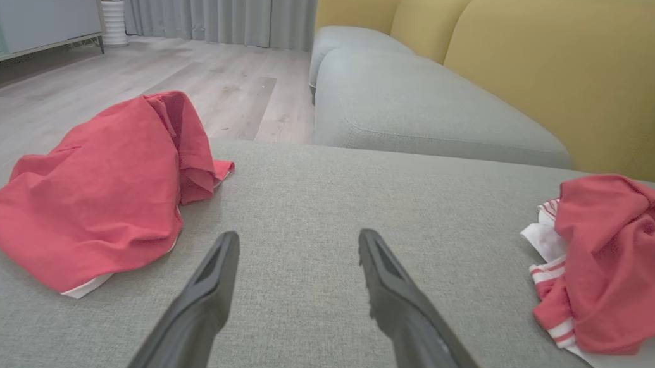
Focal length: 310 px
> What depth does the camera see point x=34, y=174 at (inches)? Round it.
about 10 inches
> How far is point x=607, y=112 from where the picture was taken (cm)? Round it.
about 74 centimetres
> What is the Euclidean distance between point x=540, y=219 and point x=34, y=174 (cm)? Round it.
about 49 centimetres
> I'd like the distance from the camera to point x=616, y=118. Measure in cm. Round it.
about 72 centimetres
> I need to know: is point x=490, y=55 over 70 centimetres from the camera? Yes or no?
yes
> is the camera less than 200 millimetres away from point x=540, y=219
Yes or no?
no
